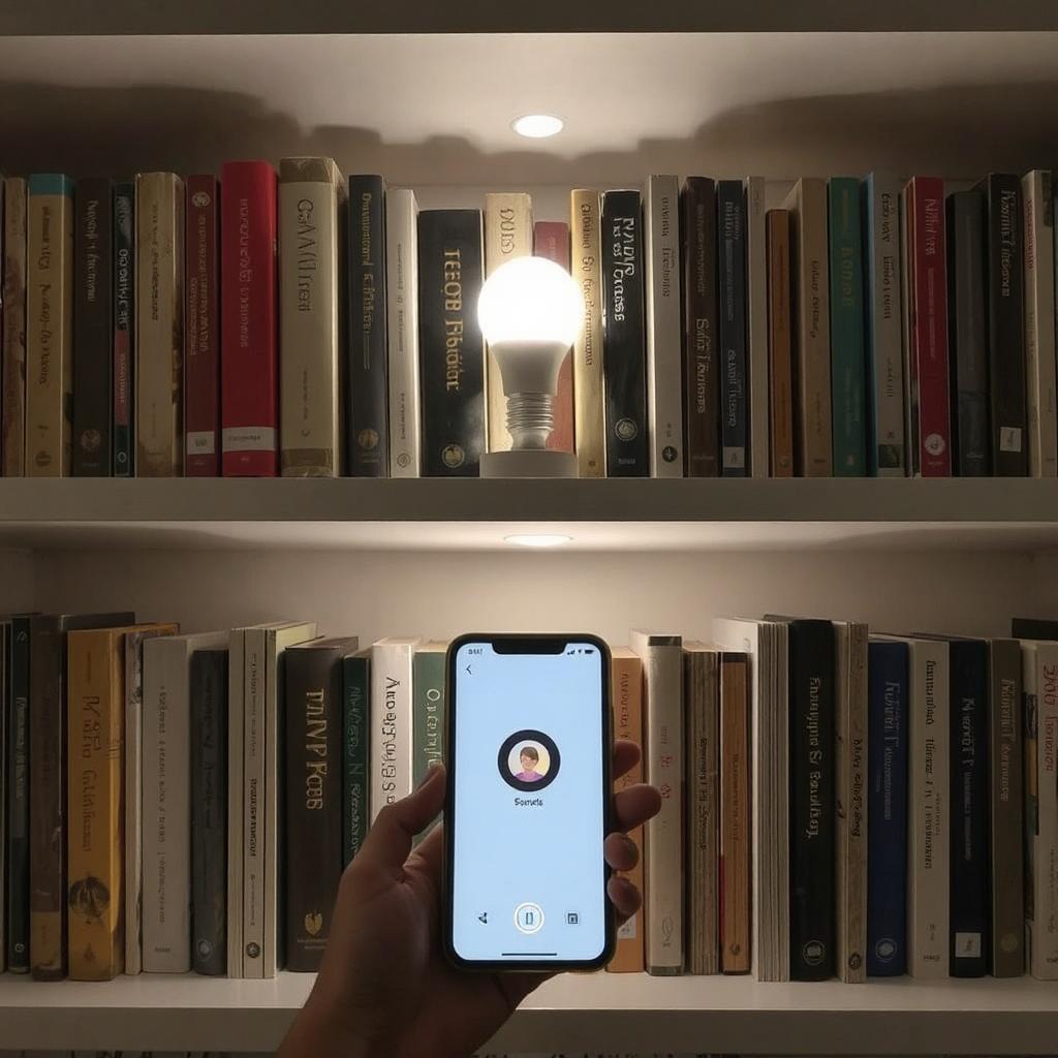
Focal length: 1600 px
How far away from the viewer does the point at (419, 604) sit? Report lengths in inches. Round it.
44 inches
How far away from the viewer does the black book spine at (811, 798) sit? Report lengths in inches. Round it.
37 inches
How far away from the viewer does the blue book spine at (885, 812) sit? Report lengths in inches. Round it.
37 inches
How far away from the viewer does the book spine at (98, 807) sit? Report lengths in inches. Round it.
37 inches
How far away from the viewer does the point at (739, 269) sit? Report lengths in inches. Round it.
37 inches
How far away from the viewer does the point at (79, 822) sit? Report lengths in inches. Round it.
37 inches
